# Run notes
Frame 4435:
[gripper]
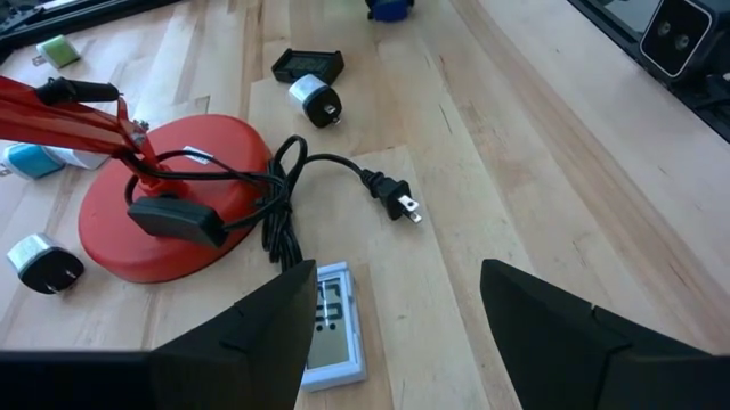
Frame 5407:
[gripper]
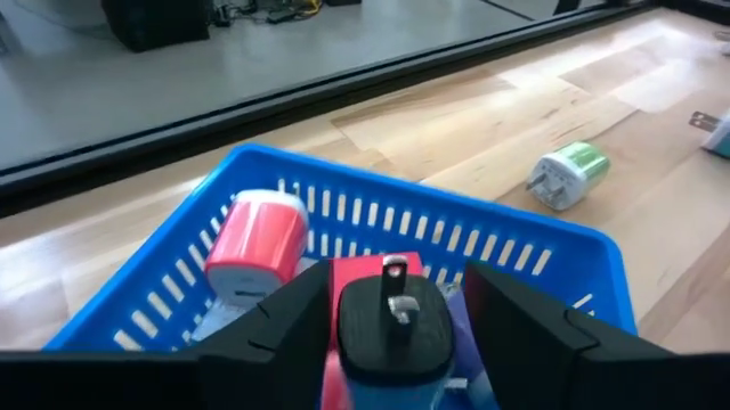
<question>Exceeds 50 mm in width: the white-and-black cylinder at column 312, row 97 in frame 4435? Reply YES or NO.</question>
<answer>NO</answer>
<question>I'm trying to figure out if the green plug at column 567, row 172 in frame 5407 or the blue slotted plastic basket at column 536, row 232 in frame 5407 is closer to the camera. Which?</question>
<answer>the blue slotted plastic basket</answer>
